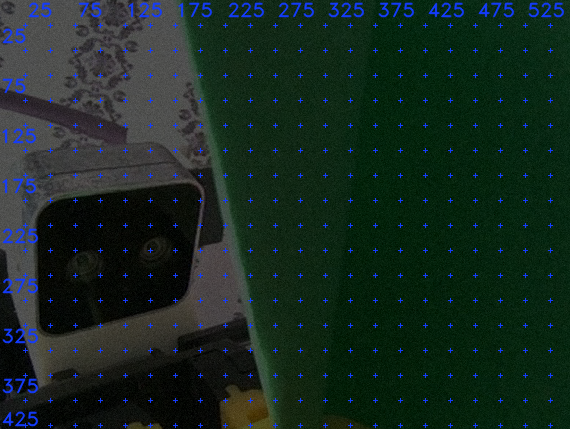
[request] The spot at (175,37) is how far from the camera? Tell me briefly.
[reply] Approximately 69 cm.
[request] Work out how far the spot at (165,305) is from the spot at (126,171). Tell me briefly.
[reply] ~4 cm
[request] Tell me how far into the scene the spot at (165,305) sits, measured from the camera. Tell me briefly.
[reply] The spot at (165,305) sits about 16 cm away.
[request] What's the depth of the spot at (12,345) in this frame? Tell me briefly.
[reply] I'd say 22 cm.
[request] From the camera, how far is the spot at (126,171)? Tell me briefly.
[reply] The camera is 14 cm from the spot at (126,171).
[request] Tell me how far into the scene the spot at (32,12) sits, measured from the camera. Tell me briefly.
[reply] The depth is 65 cm.
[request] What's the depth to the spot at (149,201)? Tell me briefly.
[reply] Around 14 cm.
